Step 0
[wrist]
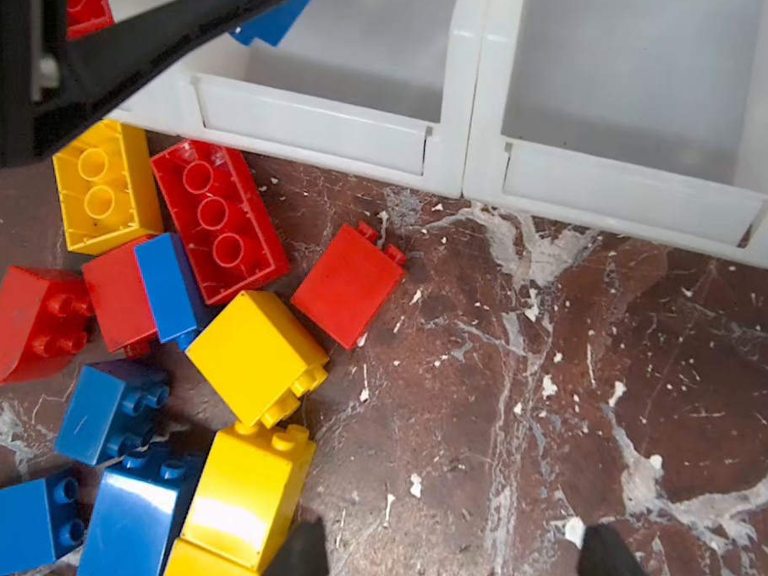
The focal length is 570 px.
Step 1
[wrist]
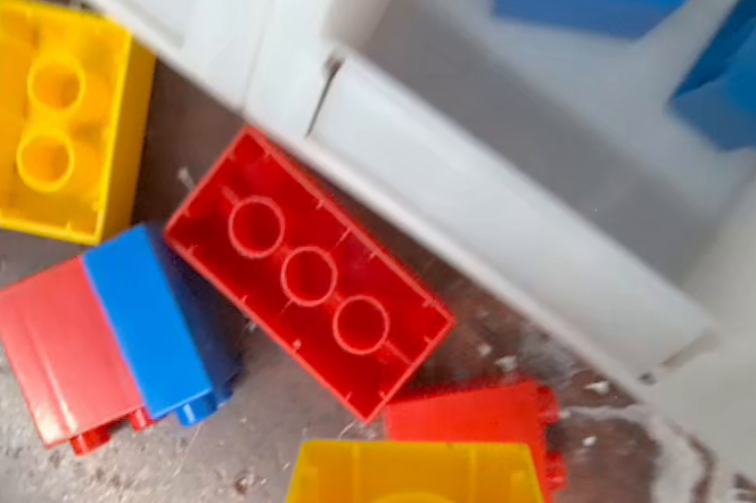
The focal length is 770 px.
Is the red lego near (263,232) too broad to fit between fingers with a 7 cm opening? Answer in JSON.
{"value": false}
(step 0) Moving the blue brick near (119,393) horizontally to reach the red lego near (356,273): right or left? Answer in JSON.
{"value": "right"}
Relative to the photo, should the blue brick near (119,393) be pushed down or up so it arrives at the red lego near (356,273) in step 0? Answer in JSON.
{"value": "up"}
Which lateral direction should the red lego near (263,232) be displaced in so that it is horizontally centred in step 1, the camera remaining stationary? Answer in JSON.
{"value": "right"}
